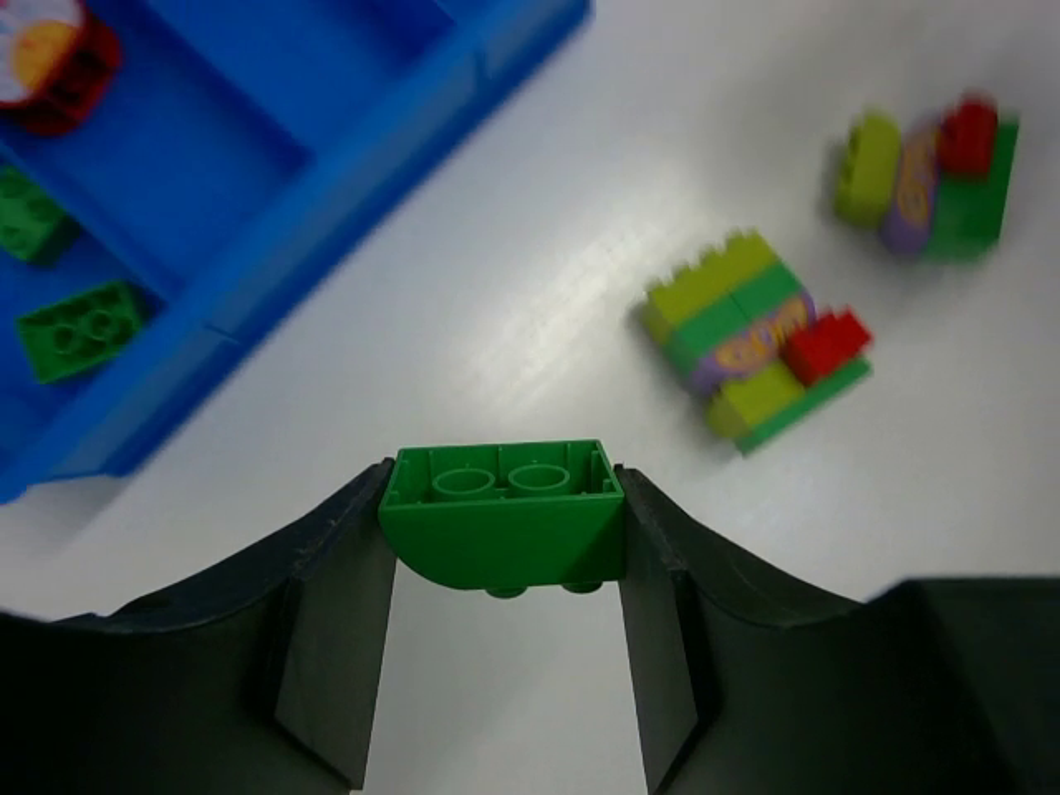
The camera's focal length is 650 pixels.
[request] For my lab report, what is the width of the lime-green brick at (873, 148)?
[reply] Approximately 2.5 cm
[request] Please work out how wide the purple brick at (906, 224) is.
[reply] Approximately 1.9 cm
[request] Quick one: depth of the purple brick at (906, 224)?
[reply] Approximately 30.9 cm
